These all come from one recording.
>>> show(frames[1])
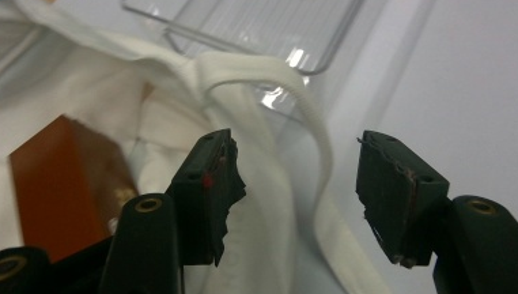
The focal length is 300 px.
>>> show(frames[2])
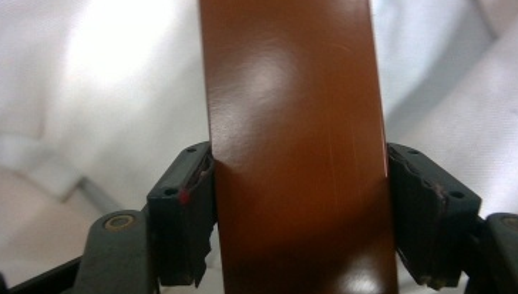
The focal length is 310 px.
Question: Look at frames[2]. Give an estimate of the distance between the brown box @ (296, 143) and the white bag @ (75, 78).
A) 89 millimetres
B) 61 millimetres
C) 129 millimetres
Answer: C

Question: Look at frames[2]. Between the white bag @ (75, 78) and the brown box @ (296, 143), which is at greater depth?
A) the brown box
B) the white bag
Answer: B

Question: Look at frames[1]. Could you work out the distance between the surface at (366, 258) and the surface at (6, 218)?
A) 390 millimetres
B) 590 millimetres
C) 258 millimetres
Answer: C

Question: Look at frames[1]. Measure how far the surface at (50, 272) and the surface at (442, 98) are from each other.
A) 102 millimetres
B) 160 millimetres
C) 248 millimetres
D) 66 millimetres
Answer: C

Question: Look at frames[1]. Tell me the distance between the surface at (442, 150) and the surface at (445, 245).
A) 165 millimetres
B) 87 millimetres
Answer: A

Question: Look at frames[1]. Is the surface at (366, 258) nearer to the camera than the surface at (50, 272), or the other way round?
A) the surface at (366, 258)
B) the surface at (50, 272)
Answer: B

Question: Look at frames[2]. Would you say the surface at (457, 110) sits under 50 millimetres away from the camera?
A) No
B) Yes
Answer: A

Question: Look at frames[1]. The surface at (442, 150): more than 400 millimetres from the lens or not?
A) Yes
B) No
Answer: B

